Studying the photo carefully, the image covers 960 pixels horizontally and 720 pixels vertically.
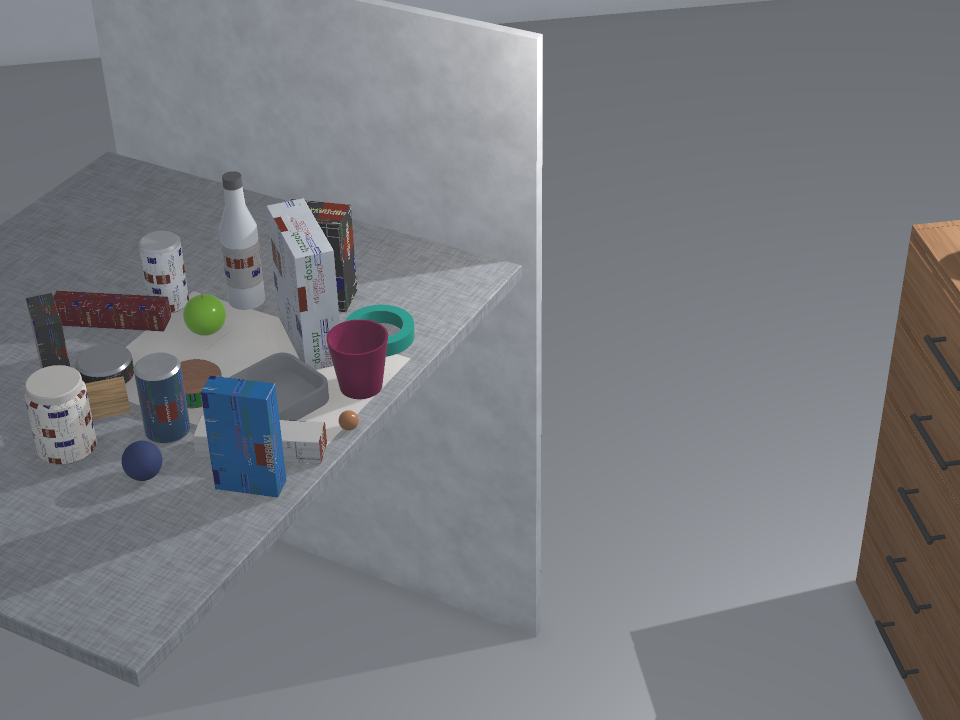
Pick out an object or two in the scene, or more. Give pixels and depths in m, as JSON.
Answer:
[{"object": "box", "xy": [303, 280], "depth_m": 2.438}, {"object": "jar", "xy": [60, 415], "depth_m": 2.309}]

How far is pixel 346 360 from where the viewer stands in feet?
7.945

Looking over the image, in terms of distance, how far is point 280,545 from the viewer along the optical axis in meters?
3.560

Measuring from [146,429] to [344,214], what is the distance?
1.546ft

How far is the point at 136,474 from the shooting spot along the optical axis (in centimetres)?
230.3

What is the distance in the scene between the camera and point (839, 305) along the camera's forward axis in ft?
13.967

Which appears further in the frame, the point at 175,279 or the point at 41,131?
the point at 41,131

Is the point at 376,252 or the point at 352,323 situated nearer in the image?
the point at 352,323

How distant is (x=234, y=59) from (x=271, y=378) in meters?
0.672

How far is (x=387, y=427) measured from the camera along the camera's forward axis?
126.13 inches

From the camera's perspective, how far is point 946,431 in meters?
2.849

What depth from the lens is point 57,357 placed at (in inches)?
93.93

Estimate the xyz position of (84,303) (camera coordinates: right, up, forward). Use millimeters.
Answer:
(-629, 90, 2626)

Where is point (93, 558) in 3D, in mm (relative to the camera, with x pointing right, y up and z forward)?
(-516, -265, 2206)

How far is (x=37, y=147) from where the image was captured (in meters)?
5.024

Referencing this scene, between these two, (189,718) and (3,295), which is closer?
(3,295)

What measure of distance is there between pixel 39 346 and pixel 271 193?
753 mm

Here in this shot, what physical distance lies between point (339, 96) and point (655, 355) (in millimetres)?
1515
